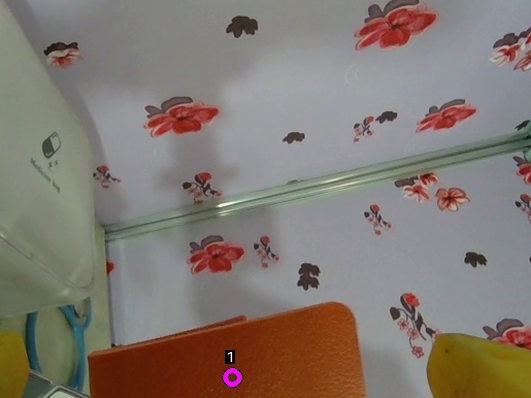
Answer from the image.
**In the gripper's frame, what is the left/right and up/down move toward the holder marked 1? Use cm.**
0.2 centimeters right, 0.8 centimeters down.

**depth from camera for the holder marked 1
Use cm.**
9.3 centimeters.

